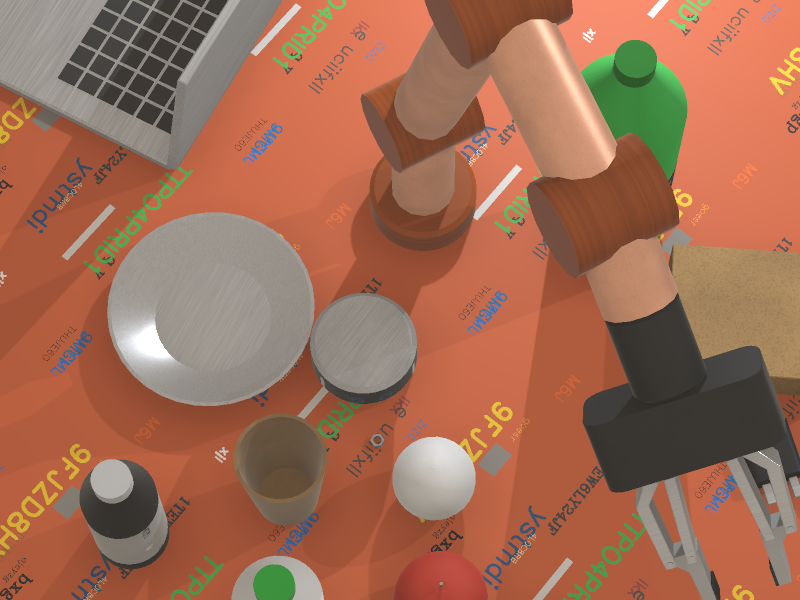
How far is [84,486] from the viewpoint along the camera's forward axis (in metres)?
1.899

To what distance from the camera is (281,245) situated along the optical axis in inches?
81.10

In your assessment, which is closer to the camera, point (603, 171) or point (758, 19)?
point (603, 171)

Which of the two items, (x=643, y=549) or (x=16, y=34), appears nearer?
(x=643, y=549)

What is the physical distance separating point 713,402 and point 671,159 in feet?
1.077

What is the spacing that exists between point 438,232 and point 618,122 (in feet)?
0.861

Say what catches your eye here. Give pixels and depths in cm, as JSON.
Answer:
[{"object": "plate", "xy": [210, 309], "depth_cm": 206.1}, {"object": "cup", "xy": [281, 466], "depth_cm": 200.9}]

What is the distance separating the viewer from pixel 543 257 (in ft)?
6.821

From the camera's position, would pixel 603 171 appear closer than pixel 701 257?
Yes

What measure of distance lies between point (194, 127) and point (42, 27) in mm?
176

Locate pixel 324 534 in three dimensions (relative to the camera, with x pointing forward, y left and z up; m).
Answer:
(1.997, 0.059, -0.184)

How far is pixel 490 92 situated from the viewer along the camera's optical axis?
6.998ft

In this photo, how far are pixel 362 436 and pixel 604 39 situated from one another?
405 mm

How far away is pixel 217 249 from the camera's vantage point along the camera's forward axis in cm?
207.5

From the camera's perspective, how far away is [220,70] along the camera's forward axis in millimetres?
2041

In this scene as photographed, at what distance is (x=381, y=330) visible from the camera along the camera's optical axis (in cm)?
202.0

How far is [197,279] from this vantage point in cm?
207.1

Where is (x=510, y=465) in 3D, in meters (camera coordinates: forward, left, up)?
(2.016, -0.087, -0.131)
